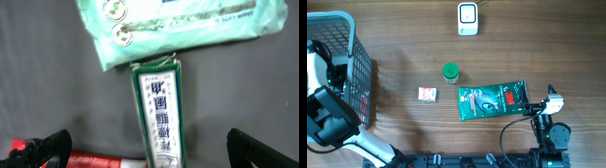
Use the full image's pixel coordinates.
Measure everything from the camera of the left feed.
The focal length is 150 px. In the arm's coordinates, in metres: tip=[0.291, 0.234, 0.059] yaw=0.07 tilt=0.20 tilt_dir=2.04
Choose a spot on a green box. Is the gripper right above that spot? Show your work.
Green box: at (159, 117)
Going straight down, the gripper lands at: (149, 126)
Gap right in the picture ≈ 0.007 m
Gap up in the picture ≈ 0.008 m
Picture right, in the arm's axes = (cos(yaw), sin(yaw)) = (cos(0.07), sin(0.07)) = (0.998, 0.070)
Picture up, in the arm's axes = (-sin(yaw), cos(yaw)) = (-0.070, 0.998)
Move = gap right × picture right + gap up × picture up = 0.007 × (0.998, 0.070) + 0.008 × (-0.070, 0.998) = (0.006, 0.008) m
Goal = tip + move = (0.291, 0.234) + (0.006, 0.008) = (0.297, 0.242) m
Distance to move = √(0.006² + 0.008²) = 0.010 m
Lined up (within 0.02 m)? 0.010 < 0.02, so yes
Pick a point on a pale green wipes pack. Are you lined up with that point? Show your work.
Pale green wipes pack: at (186, 23)
Going straight down, the gripper lands at: (149, 126)
Gap right in the picture ≈ 0.022 m
Gap up in the picture ≈ 0.069 m
Picture right, in the arm's axes = (cos(yaw), sin(yaw)) = (cos(0.07), sin(0.07)) = (0.998, 0.070)
Picture up, in the arm's axes = (-sin(yaw), cos(yaw)) = (-0.070, 0.998)
Move = gap right × picture right + gap up × picture up = 0.022 × (0.998, 0.070) + 0.069 × (-0.070, 0.998) = (0.017, 0.070) m
Goal = tip + move = (0.291, 0.234) + (0.017, 0.070) = (0.308, 0.304) m
Distance to move = √(0.017² + 0.070²) = 0.072 m
Lined up (within 0.02 m)? 0.072 ≥ 0.02, so no
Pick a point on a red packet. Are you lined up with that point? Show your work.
Red packet: at (94, 160)
Going straight down, the gripper lands at: (149, 126)
Gap right in the picture ≈ -0.057 m
Gap up in the picture ≈ -0.058 m
Picture right, in the arm's axes = (cos(yaw), sin(yaw)) = (cos(0.07), sin(0.07)) = (0.998, 0.070)
Picture up, in the arm's axes = (-sin(yaw), cos(yaw)) = (-0.070, 0.998)
Move = gap right × picture right + gap up × picture up = -0.057 × (0.998, 0.070) + (-0.058) × (-0.070, 0.998) = (-0.053, -0.062) m
Goal = tip + move = (0.291, 0.234) + (-0.053, -0.062) = (0.238, 0.172) m
Distance to move = √((-0.053)² + (-0.062)²) = 0.082 m
Lined up (within 0.02 m)? 0.082 ≥ 0.02, so no
